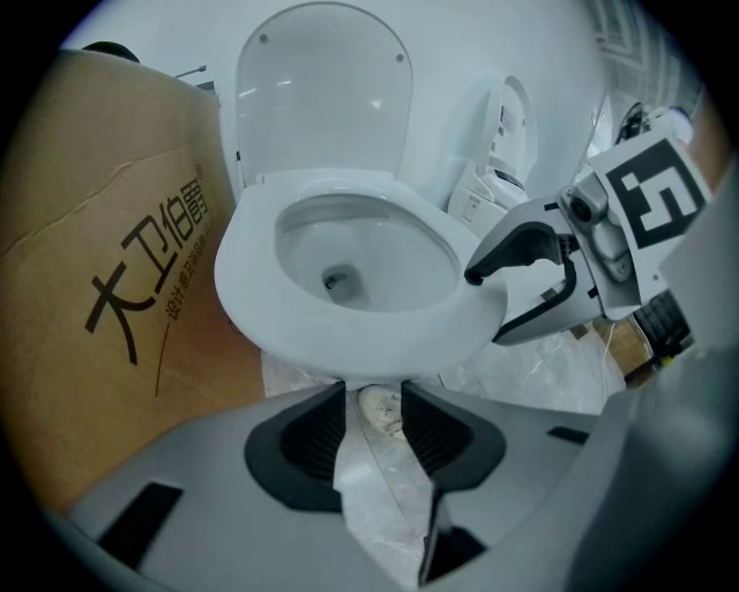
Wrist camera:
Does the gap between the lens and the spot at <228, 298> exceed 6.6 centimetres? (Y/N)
Y

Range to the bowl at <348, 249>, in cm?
Depth: 43.5 centimetres.

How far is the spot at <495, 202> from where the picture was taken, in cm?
I'd estimate 52.6 centimetres.

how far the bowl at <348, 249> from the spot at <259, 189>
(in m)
Roughly 0.243 metres.

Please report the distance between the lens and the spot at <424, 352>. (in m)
Roughly 0.119 metres from the viewpoint.

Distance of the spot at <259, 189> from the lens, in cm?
About 24.9 centimetres.

